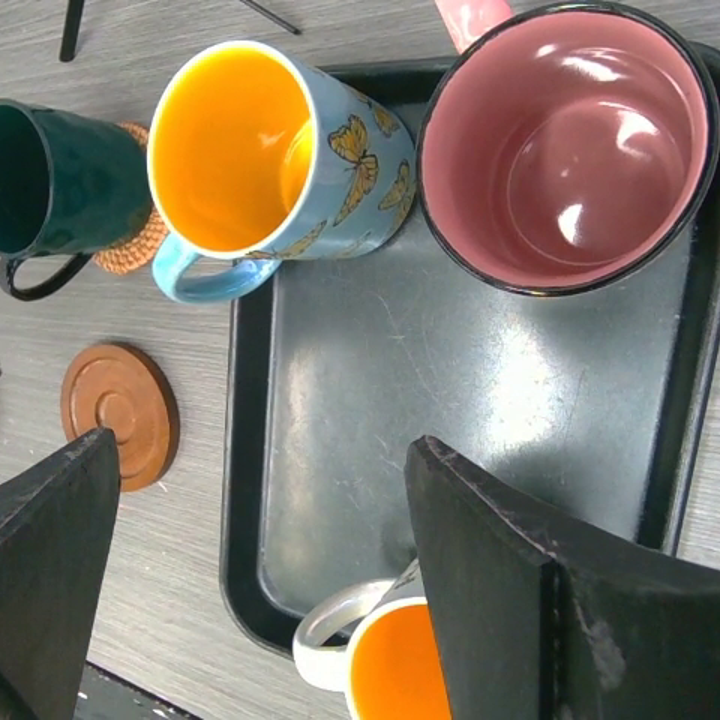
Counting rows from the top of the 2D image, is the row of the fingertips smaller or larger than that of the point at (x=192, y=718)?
smaller
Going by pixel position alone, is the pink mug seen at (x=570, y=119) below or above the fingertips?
above
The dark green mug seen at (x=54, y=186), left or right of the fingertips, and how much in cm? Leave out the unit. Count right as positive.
-11.6
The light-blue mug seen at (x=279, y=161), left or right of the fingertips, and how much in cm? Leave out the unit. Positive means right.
0.6
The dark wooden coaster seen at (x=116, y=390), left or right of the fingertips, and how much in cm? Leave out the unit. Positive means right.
-11.1
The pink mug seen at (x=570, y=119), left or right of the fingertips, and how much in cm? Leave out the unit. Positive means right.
13.7
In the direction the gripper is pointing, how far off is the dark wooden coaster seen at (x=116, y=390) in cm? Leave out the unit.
20.8
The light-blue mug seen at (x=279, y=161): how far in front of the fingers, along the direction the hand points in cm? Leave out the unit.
20.6
